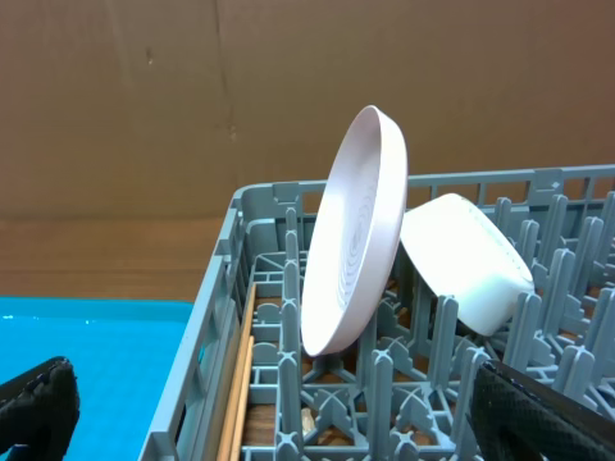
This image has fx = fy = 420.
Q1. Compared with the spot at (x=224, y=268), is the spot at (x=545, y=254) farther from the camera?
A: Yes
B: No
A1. A

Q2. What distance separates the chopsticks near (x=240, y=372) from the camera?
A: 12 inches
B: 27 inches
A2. A

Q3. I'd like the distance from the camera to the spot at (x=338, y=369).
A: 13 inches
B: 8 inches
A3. A

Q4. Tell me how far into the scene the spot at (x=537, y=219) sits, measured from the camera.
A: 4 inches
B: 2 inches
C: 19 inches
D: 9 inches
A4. C

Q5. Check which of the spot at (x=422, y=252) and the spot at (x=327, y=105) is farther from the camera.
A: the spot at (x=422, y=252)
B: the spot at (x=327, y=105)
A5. B

